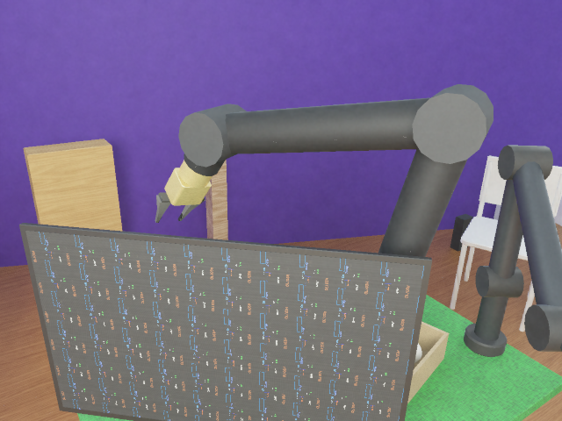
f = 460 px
(1) what is distance of the spot at pixel x=94, y=308 to the camera
Solution: approx. 72.6 cm
(2) Which is nearest the camera out of the spot at pixel x=26, y=354 and the spot at pixel x=237, y=416?
Solution: the spot at pixel x=237, y=416
(3) For the log: distance between the spot at pixel x=26, y=354 and the spot at pixel x=450, y=352?
Solution: approx. 208.4 cm
(4) The spot at pixel x=418, y=356 is how far from the camera?
Solution: approx. 106.7 cm
(5) Which is nearer to us in this shot, the spot at pixel x=80, y=260 or the spot at pixel x=5, y=325?
Solution: the spot at pixel x=80, y=260
